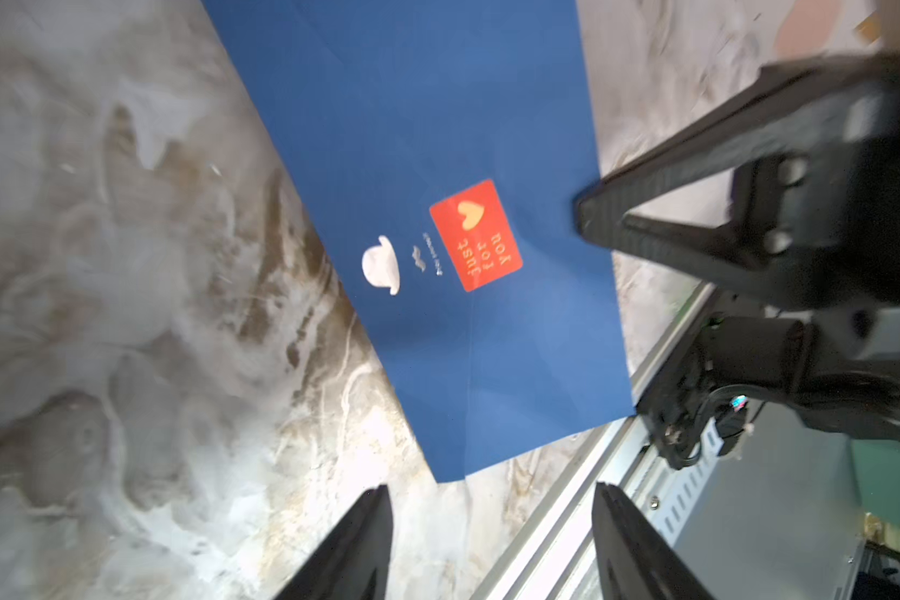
Question: If someone slid the navy envelope at (411, 70) over to the red sticker at (469, 216), would it travel up or down in the frame?
Answer: Down

Question: In the robot's view, is the red sticker at (469, 216) wider than 50 mm? Write 1 for yes and 0 for no.
Answer: 0

